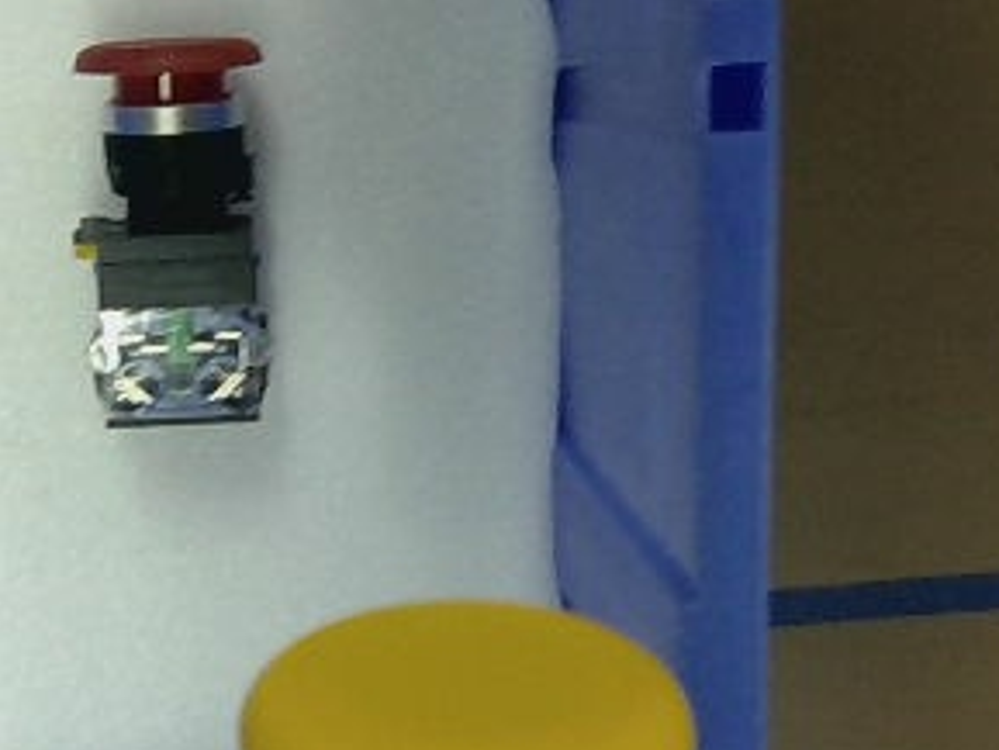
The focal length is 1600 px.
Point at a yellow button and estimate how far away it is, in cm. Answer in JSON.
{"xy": [468, 727], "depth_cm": 14.6}
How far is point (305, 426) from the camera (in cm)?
36.1
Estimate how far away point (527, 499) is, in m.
0.365
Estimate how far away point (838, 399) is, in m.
0.398
